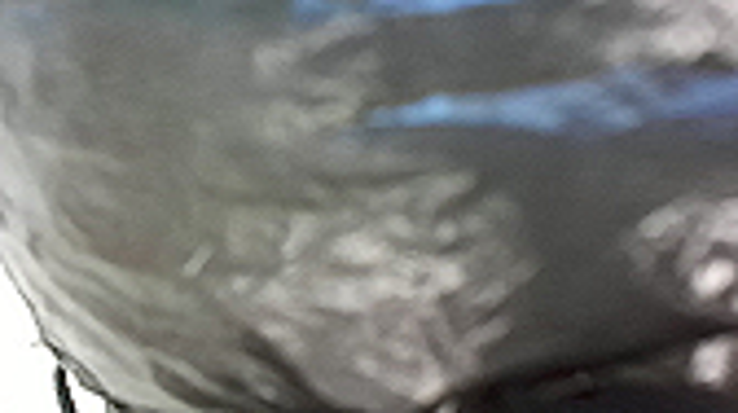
<question>Tell me how far into the scene point (529, 147) sits, measured from the camera. (Unit: millimeters) Format: JSON</question>
<answer>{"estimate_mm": 77}</answer>
<question>Determine whether point (564, 103) is positioned at a distance of less than 200 millimetres from the camera. Format: JSON</question>
<answer>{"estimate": true}</answer>
<question>How far does the camera sit from point (551, 173), in millimeters? Format: JSON</question>
<answer>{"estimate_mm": 78}</answer>
<question>Give an estimate of the distance between point (507, 155) and point (362, 160). (Unit: millimeters) Format: JSON</question>
<answer>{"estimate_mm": 28}</answer>
<question>Give an estimate of the distance between point (401, 98) and point (551, 173). (Unit: millimeters) Format: JSON</question>
<answer>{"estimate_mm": 33}</answer>
